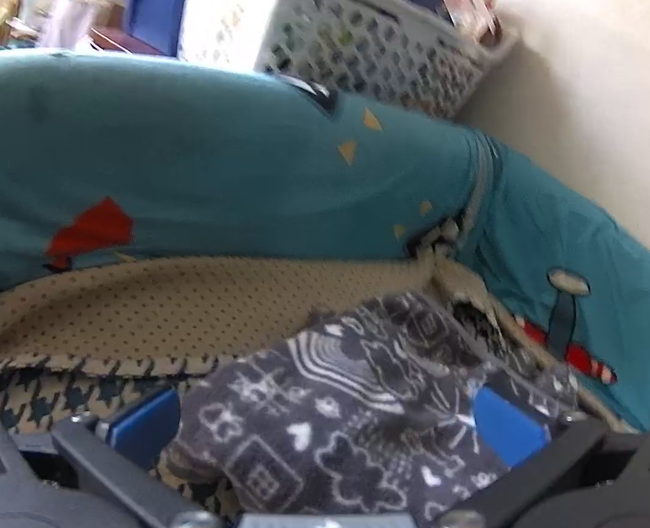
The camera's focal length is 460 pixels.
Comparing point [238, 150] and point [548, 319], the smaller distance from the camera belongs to point [238, 150].
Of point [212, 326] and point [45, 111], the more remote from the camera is point [212, 326].
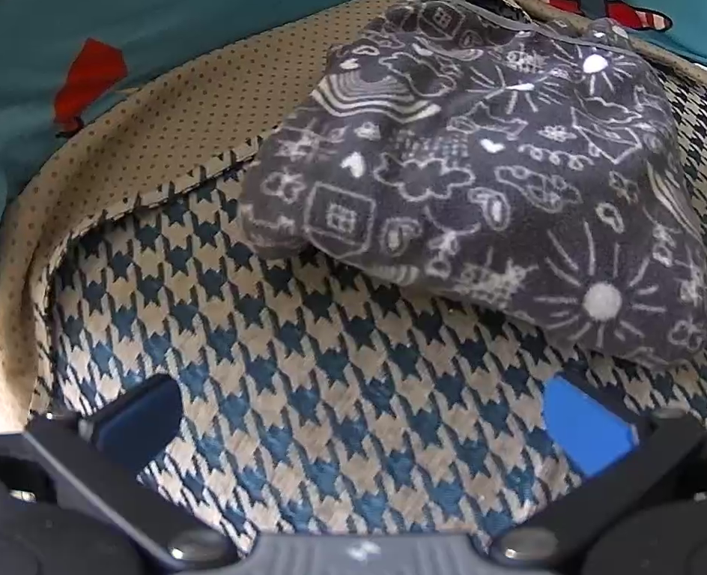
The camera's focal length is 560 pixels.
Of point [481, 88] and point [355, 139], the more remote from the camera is point [481, 88].
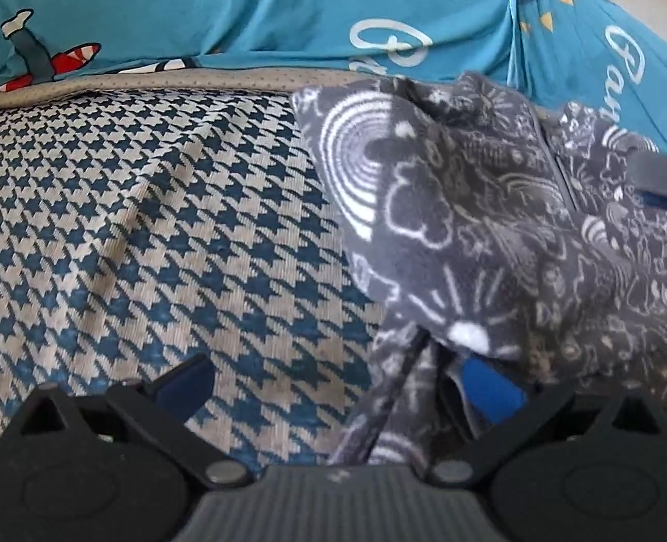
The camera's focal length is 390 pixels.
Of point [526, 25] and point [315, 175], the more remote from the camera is point [526, 25].
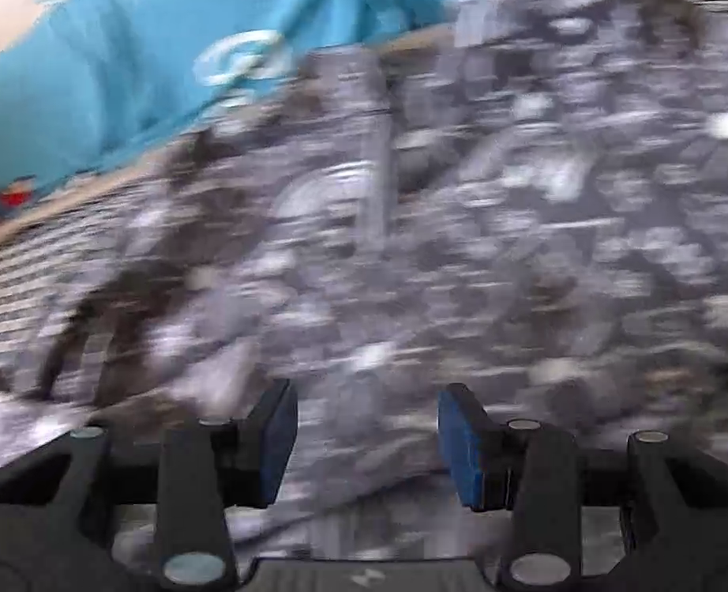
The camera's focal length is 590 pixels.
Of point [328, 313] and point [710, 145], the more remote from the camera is point [328, 313].
